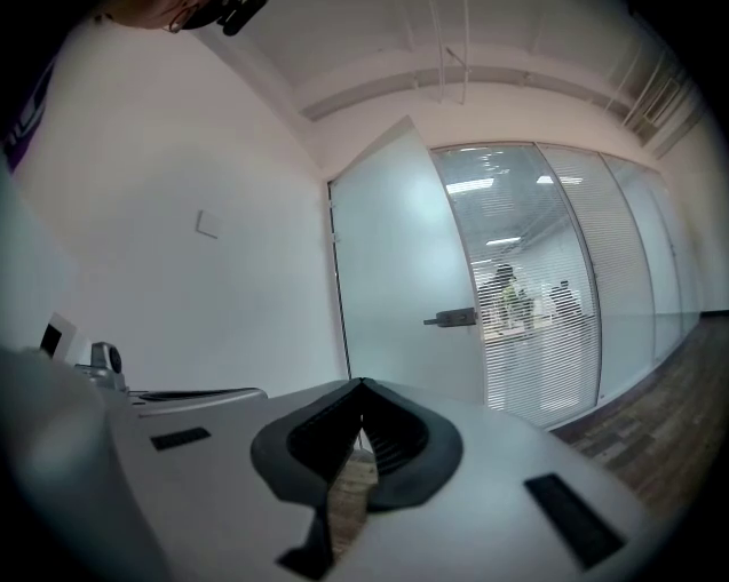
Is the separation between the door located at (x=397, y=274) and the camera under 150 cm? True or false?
true

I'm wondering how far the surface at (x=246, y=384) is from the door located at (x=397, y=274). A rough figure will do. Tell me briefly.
Just about 86 cm.

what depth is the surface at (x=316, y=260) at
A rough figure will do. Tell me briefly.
Somewhere near 114 cm.

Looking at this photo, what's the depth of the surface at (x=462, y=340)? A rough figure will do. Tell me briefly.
About 70 cm from the camera.

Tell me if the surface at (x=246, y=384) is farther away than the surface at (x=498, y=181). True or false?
false

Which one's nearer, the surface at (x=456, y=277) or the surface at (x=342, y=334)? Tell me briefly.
The surface at (x=456, y=277) is the nearer one.

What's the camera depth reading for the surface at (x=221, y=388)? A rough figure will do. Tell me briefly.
Close to 42 cm.

